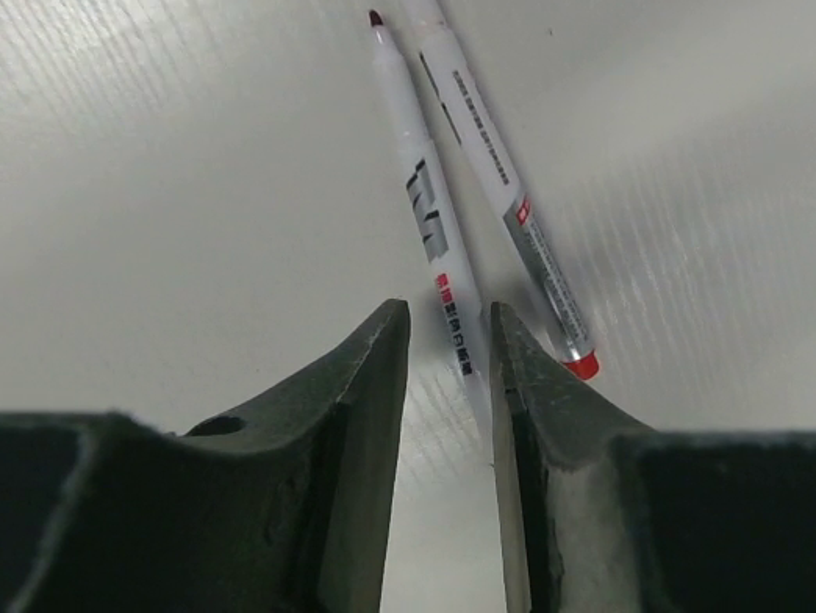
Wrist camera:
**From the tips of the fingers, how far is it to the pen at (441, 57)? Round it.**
about 0.06 metres

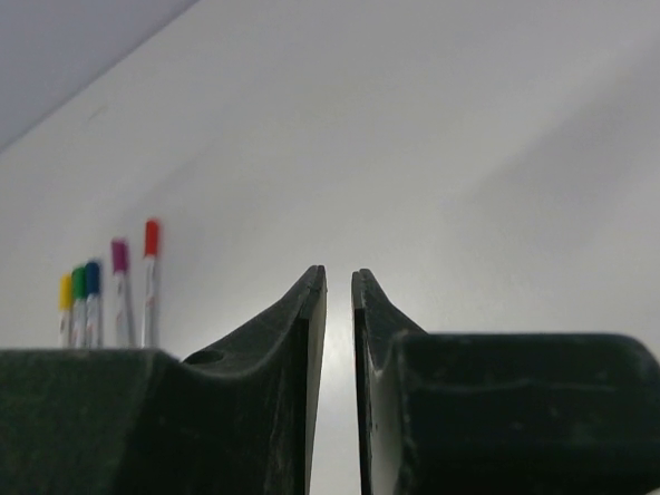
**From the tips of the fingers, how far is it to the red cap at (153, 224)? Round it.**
about 0.37 metres

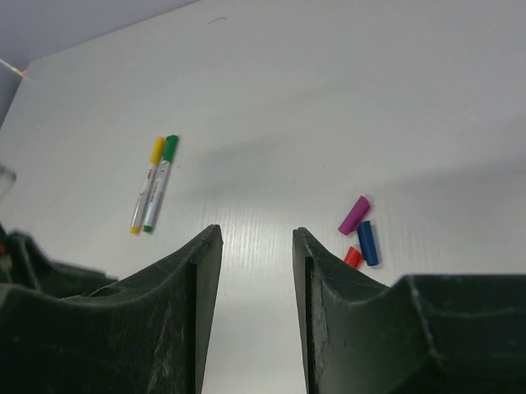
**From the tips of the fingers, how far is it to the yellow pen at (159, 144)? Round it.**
about 0.35 metres

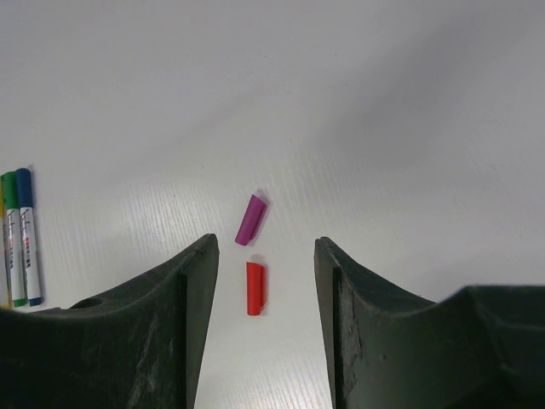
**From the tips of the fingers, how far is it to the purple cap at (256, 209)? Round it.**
about 0.12 metres

